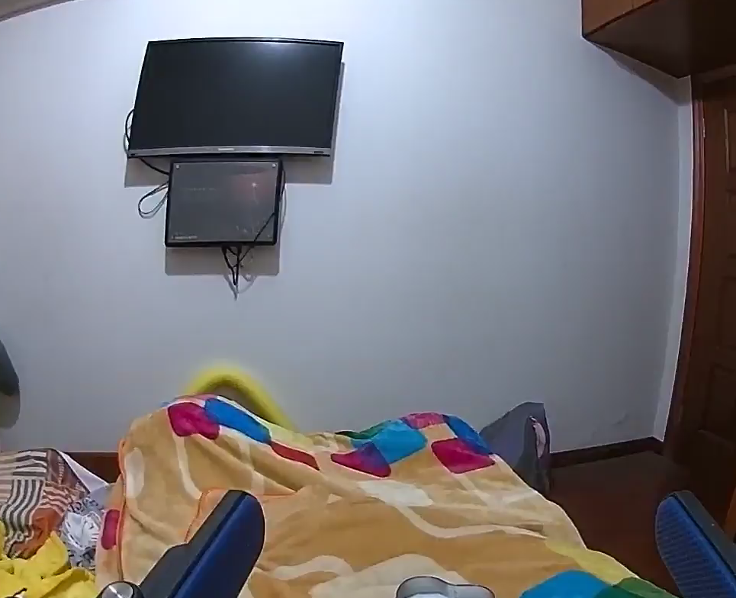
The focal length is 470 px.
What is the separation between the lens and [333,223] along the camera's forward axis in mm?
1650

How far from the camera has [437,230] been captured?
1.724m

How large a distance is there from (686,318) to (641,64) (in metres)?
1.309

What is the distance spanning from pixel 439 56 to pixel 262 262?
1028mm

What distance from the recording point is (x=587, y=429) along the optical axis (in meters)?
1.965

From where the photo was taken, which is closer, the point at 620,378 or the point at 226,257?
the point at 226,257

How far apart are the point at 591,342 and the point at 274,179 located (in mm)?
1481

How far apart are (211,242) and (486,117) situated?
3.665 feet

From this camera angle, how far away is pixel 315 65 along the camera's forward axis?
59.44 inches

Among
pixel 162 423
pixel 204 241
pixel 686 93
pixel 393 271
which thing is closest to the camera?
pixel 162 423

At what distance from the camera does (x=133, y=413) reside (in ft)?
5.097

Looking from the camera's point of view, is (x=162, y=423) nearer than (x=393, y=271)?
Yes

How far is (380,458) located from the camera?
0.951 m

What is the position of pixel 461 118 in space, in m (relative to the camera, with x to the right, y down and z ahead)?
(0.330, -0.705, 1.700)

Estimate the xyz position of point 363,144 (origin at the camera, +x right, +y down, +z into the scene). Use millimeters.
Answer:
(-32, -559, 1644)

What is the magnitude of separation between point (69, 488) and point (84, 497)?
0.186 metres

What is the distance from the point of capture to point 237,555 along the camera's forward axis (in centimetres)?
9.7

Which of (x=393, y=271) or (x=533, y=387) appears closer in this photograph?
(x=393, y=271)

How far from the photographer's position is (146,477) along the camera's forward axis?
71.4 centimetres

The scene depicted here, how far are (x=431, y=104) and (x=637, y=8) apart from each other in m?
0.945

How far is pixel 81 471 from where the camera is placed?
91.8cm

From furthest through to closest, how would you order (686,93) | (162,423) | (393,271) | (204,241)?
(686,93) > (393,271) > (204,241) > (162,423)

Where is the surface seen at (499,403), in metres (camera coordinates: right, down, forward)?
(0.536, 0.426, 1.842)
